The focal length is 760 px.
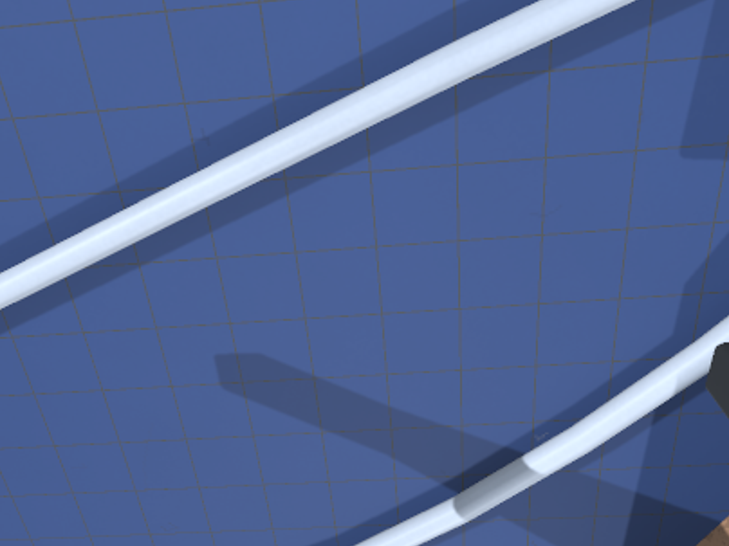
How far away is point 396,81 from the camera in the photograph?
0.339ft

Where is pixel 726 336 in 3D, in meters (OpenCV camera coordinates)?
(0.058, 0.010, 0.125)

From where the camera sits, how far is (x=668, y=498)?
15.1cm

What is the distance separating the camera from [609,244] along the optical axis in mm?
121

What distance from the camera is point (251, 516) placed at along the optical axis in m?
0.154

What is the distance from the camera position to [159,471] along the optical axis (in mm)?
148

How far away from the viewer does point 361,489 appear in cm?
15.0

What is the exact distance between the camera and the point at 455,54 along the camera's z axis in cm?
10.1

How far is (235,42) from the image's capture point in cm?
10.5

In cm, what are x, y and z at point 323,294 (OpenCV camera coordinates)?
(-0.7, 0.4, 12.6)

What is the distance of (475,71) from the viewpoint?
4.03 inches

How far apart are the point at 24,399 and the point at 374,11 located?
94 mm

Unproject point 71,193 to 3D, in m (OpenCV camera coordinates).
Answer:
(-0.046, -0.012, 0.116)
